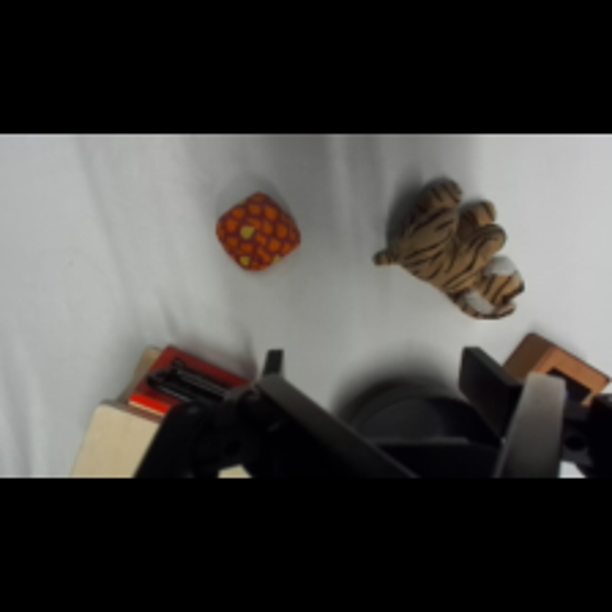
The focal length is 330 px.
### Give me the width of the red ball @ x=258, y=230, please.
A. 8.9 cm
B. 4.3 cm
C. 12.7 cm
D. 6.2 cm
D.

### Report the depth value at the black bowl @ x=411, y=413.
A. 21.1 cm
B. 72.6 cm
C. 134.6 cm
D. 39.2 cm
D.

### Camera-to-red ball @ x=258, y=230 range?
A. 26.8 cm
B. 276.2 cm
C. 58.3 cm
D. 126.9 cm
A.

